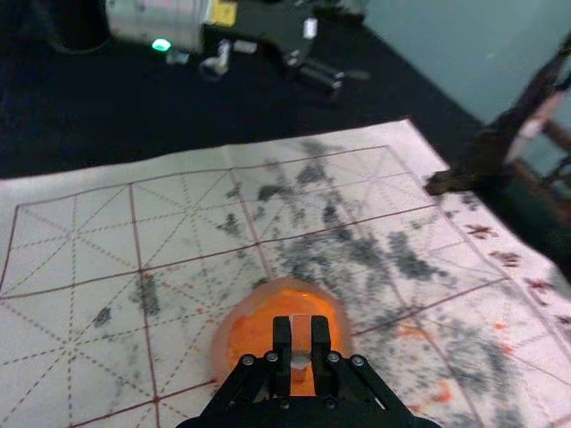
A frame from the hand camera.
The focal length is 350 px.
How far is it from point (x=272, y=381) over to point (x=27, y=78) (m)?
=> 0.511 meters.
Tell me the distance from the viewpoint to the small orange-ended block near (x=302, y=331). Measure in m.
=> 0.151 meters.
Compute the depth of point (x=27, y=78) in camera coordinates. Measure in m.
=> 0.446 meters.
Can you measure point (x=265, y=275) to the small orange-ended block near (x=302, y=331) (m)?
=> 0.143 meters.
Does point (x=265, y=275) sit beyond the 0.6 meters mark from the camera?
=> No.
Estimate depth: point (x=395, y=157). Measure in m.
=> 0.416 meters.
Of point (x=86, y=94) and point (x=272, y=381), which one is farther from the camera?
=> Point (x=86, y=94).
